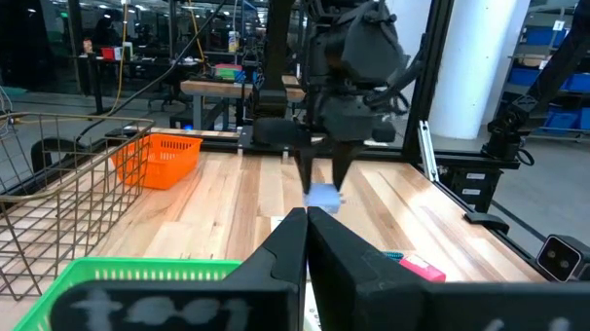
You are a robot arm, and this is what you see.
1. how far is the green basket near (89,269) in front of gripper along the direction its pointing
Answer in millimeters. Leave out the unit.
131
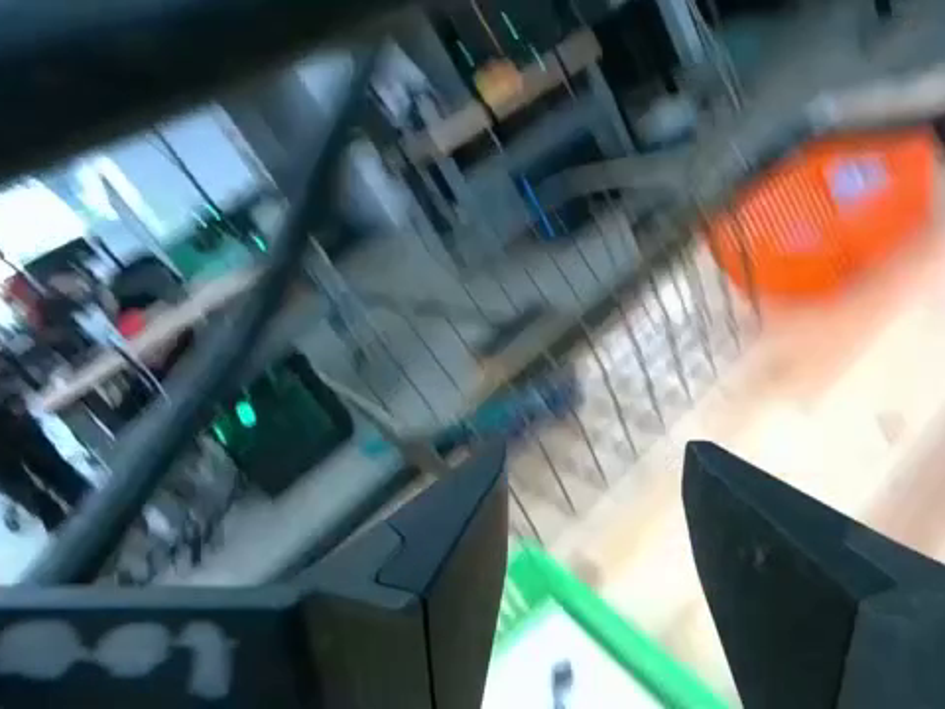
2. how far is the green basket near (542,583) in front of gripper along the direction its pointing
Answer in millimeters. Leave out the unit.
160
